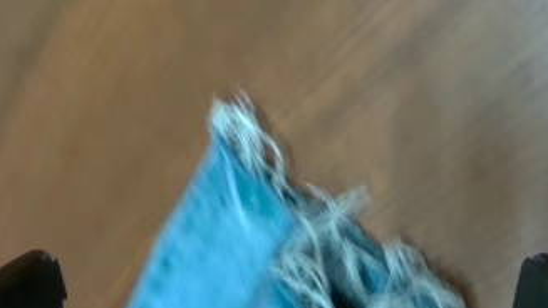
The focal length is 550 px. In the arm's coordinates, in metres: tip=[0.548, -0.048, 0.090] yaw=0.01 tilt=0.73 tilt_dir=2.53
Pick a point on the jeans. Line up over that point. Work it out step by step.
Jeans: pixel (280, 303)
Where the gripper would land: (470, 184)
Offset right in the image: about -0.076 m
Offset up in the image: about -0.059 m
Image right, in the arm's axes = (cos(yaw), sin(yaw)) = (cos(0.01), sin(0.01)) = (1.000, 0.010)
Image up, in the arm's axes = (-sin(yaw), cos(yaw)) = (-0.010, 1.000)
Move = offset right * image right + offset up * image up = -0.076 * (1.000, 0.010) + (-0.059) * (-0.010, 1.000) = (-0.075, -0.060) m
Goal = tip + move = (0.548, -0.048) + (-0.075, -0.060) = (0.473, -0.108) m
Length of the move = sqrt((-0.075)^2 + (-0.060)^2) = 0.096 m
Already lined up (within 0.02 m)? 0.096 >= 0.02, so no
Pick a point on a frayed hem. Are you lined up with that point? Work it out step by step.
Frayed hem: pixel (366, 287)
Where the gripper would land: (470, 184)
Offset right in the image: about -0.036 m
Offset up in the image: about -0.043 m
Image right, in the arm's axes = (cos(yaw), sin(yaw)) = (cos(0.01), sin(0.01)) = (1.000, 0.010)
Image up, in the arm's axes = (-sin(yaw), cos(yaw)) = (-0.010, 1.000)
Move = offset right * image right + offset up * image up = -0.036 * (1.000, 0.010) + (-0.043) * (-0.010, 1.000) = (-0.036, -0.043) m
Goal = tip + move = (0.548, -0.048) + (-0.036, -0.043) = (0.512, -0.091) m
Length of the move = sqrt((-0.036)^2 + (-0.043)^2) = 0.056 m
Lined up (within 0.02 m)? 0.056 >= 0.02, so no
